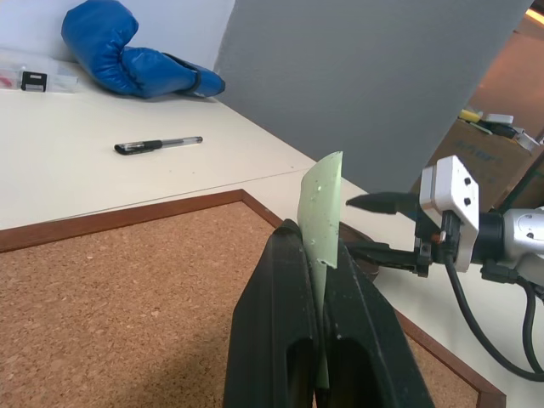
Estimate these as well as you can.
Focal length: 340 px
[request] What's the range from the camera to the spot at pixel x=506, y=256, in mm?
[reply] Close to 268 millimetres.
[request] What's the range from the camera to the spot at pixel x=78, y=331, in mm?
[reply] Close to 167 millimetres.
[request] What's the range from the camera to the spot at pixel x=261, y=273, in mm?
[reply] Close to 68 millimetres.
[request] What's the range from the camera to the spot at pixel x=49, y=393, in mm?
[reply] Close to 140 millimetres.
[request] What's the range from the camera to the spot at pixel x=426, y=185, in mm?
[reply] Close to 257 millimetres.
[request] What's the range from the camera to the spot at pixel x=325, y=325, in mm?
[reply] Close to 62 millimetres.
